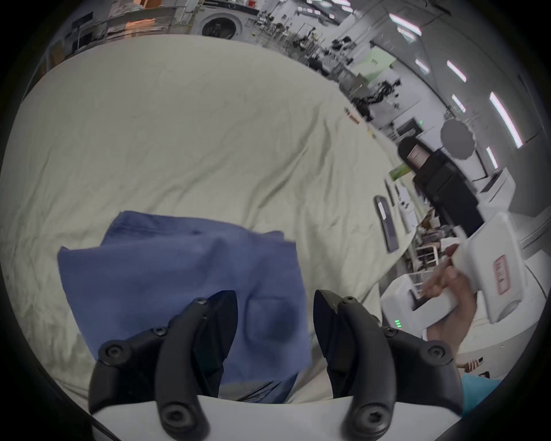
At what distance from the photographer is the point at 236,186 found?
202 millimetres

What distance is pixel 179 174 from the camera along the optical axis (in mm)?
168

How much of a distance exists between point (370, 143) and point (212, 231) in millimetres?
762

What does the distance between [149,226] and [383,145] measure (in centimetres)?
187.9

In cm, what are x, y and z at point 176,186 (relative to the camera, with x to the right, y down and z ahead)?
(-11.5, -4.0, 16.3)

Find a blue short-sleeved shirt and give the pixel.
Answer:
[178, 268]

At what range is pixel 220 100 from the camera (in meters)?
0.237

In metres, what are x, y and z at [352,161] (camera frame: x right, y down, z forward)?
(0.211, -0.164, 0.400)

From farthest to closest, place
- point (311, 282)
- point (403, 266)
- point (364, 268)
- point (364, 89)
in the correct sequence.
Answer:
1. point (364, 89)
2. point (403, 266)
3. point (364, 268)
4. point (311, 282)

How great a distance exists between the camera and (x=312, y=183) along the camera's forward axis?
0.279 metres

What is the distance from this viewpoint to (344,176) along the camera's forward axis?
347 mm

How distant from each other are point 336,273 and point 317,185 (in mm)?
157

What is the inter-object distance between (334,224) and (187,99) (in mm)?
341

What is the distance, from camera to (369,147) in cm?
56.2

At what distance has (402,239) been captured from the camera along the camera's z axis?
0.442m

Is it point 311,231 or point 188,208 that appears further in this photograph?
point 311,231

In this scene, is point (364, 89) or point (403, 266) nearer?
point (403, 266)

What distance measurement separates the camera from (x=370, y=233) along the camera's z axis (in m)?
0.330
